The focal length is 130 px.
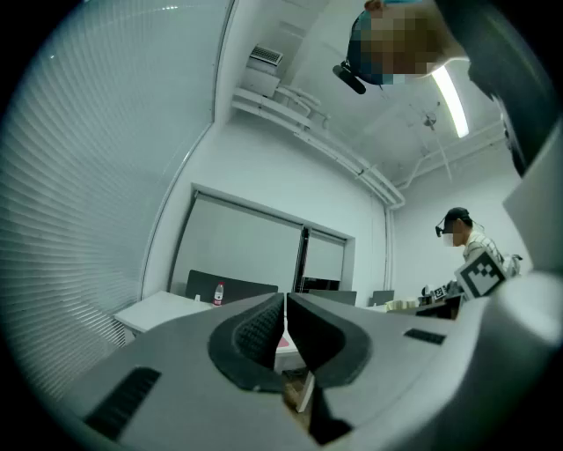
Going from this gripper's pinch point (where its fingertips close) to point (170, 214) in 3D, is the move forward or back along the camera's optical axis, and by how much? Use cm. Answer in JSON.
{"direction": "forward", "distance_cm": 79.4}

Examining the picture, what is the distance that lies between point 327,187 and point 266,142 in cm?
107.9

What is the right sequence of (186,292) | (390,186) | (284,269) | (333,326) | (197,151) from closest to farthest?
(333,326) < (186,292) < (197,151) < (284,269) < (390,186)

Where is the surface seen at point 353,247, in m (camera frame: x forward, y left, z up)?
(1.858, -1.069, -0.359)

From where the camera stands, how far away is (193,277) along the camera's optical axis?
0.974m

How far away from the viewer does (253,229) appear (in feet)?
4.801

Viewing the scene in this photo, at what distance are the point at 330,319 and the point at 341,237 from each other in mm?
2099

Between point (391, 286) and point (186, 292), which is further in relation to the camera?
point (391, 286)

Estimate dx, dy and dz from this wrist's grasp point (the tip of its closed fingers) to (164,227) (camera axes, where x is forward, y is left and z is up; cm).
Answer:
(75.4, 96.3, 2.6)

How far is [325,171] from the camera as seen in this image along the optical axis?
6.320 ft

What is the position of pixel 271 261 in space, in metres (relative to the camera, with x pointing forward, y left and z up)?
(1.465, 0.130, -0.418)

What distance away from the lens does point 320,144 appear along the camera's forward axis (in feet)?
5.299

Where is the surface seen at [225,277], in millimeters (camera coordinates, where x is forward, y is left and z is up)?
(1077, 509, -477)

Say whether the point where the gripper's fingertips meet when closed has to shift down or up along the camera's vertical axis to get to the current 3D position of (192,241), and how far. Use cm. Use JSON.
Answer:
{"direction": "down", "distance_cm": 12.4}

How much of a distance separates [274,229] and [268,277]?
0.552 metres

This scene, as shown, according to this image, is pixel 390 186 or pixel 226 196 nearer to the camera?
pixel 226 196

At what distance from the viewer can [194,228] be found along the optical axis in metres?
1.224

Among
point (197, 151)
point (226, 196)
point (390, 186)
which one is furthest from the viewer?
point (390, 186)

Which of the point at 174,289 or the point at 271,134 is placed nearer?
the point at 174,289

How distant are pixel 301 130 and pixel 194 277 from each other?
2009mm

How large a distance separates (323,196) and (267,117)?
127.1 cm

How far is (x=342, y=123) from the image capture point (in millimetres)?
1804

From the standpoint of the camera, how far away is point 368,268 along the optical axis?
1889mm

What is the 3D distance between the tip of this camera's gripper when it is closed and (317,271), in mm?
1790

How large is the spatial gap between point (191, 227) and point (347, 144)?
2822 millimetres

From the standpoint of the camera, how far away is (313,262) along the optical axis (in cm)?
173.7

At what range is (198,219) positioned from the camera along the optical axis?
1.254m
